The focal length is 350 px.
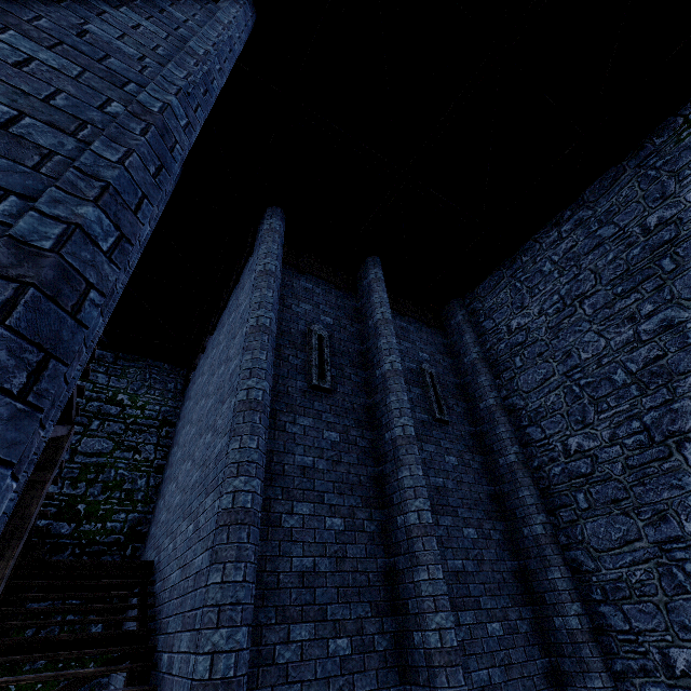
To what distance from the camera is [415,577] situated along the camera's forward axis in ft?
17.0

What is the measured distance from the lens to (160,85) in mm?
2492

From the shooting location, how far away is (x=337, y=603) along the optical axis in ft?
16.2

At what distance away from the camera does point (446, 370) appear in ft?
32.7

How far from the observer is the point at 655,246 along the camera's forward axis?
709cm

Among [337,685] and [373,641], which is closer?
[337,685]

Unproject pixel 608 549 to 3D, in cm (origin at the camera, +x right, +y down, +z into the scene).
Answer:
(481, 372, 632)

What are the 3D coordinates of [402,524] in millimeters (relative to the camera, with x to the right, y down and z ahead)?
(937, 2954, 5711)

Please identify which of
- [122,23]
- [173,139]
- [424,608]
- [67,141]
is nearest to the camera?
[67,141]

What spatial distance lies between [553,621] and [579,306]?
21.3 ft

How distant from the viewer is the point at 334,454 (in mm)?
6320

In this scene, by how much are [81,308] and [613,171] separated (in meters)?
11.0

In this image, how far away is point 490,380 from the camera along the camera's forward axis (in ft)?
30.7

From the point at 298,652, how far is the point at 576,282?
358 inches

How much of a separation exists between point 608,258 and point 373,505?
748cm

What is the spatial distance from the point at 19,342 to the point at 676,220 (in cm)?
994

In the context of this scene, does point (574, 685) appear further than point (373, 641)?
Yes

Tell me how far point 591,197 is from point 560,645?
9.68 meters

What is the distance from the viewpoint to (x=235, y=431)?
190 inches

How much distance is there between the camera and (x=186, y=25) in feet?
11.4

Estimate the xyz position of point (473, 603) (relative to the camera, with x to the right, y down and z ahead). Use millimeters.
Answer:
(2262, 4553, 6109)

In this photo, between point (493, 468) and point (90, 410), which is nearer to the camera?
point (493, 468)

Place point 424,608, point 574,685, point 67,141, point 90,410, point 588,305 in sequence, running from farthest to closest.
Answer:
point 90,410
point 588,305
point 574,685
point 424,608
point 67,141
